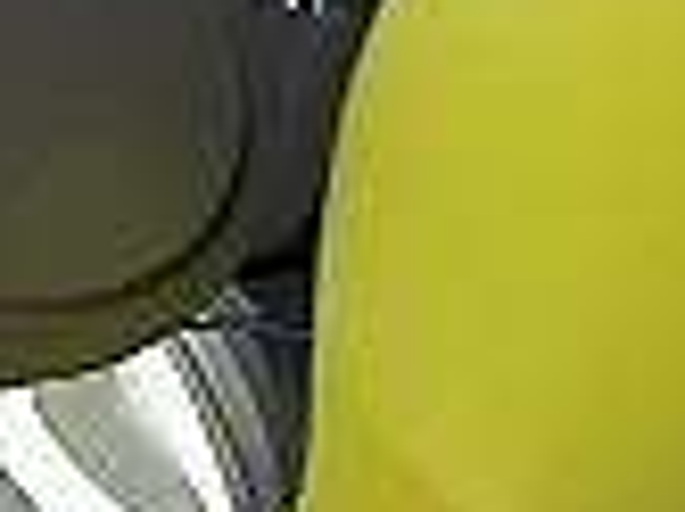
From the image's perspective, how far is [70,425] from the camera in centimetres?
85.7

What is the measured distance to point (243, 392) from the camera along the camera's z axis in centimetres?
67.0

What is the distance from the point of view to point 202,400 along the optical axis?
0.672 m

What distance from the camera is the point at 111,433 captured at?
858mm

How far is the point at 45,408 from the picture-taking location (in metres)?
0.857

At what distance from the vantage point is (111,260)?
0.500 ft

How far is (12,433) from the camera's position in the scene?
876 millimetres

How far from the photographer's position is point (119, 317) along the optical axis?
15.4 cm

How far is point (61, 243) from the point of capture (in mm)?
148
